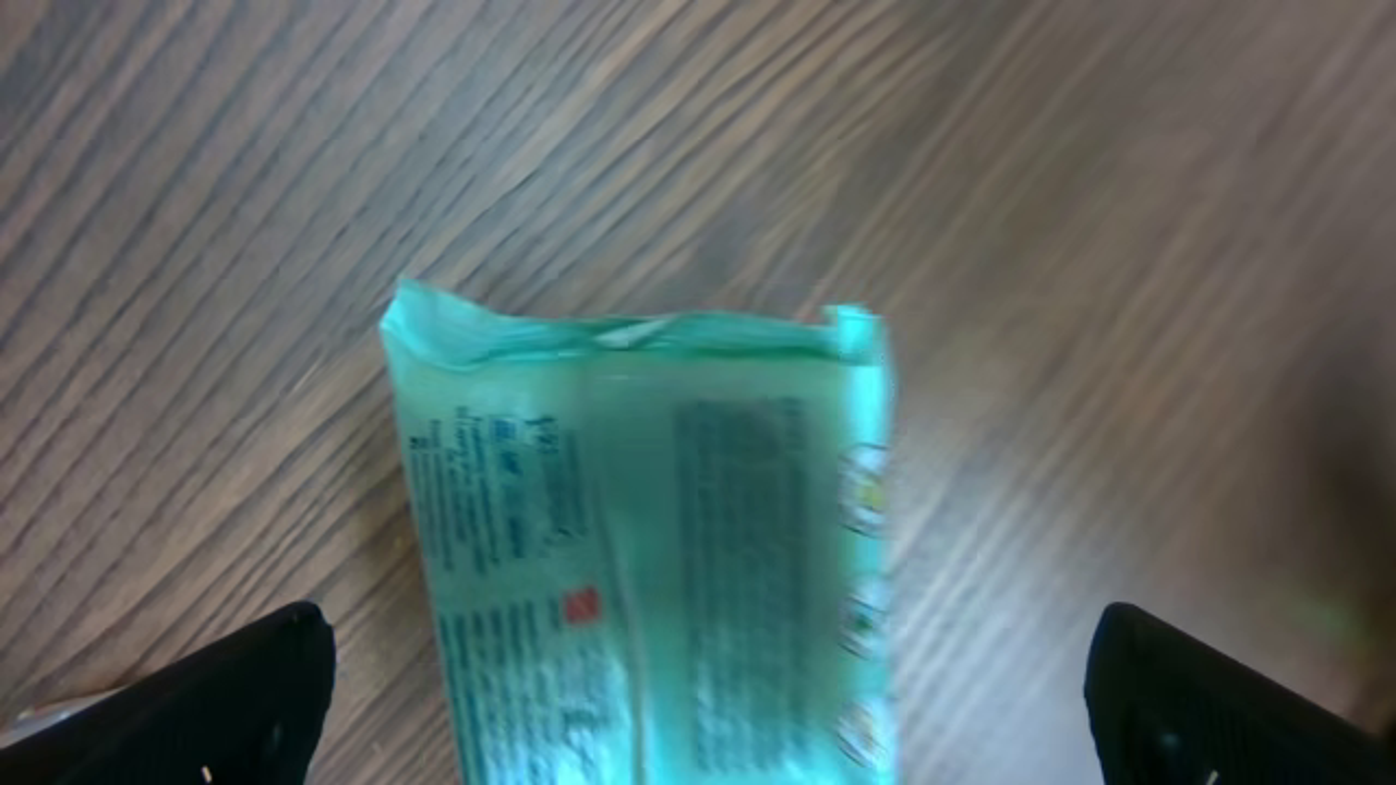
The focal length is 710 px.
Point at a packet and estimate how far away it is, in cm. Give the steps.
Position in the image: (646, 454)
Edge pixels: (418, 534), (881, 531)
Span in the image = sqrt((881 - 418)**2 + (534 - 531)**2) = 463 px
Actual span ~ 6.6 cm
Distance from the camera = focal length * actual span / span in the image = 710 * 6.6 / 463 = 10.1 cm
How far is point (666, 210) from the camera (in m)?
0.204
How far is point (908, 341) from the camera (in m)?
0.219
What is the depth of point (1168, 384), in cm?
23.6
